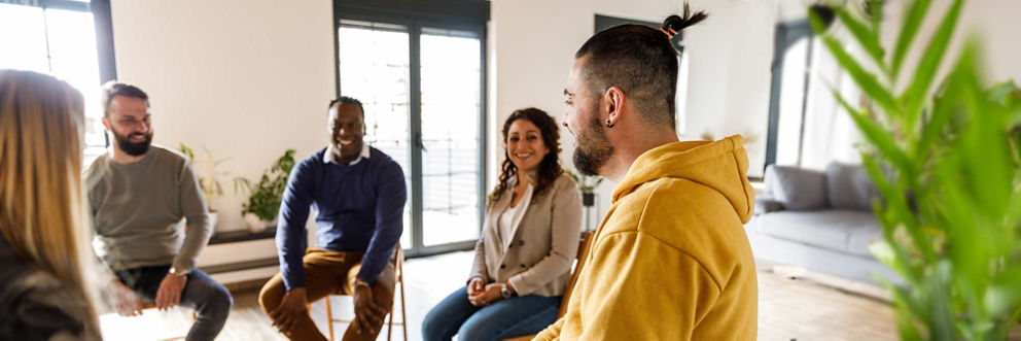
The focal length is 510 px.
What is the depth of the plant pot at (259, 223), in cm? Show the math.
Edge pixels: (243, 216), (276, 225)
Physical size ≈ 23.6 cm
Apparent size = √((276 - 243)² + (225 - 216)²) = 34 px
Distance = focal length · physical size / apparent size = 510 · 23.6 / 34 = 354.0 cm
